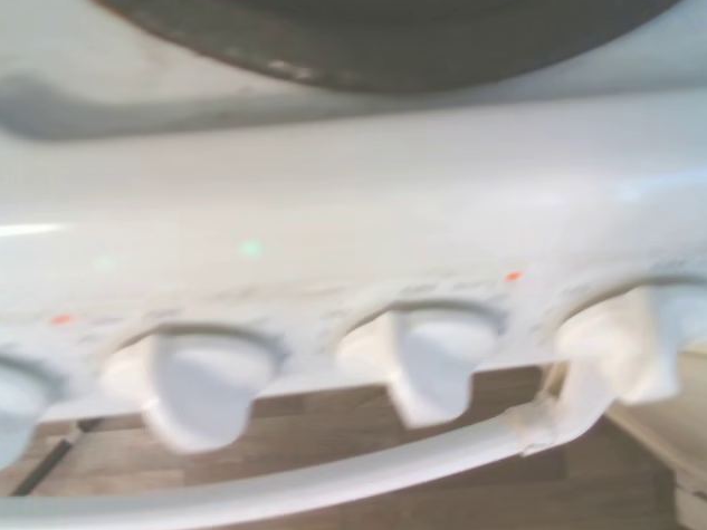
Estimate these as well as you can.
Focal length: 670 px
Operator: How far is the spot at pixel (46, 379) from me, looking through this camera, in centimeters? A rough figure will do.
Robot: around 20 centimeters
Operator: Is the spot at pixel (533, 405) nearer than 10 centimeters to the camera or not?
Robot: no
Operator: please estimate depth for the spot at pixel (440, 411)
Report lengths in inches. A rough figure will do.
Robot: around 8 inches
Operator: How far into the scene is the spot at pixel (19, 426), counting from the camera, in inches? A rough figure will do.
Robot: around 8 inches
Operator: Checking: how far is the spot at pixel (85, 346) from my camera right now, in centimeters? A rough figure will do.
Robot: around 19 centimeters
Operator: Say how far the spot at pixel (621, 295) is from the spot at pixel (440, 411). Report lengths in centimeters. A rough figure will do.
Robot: around 7 centimeters
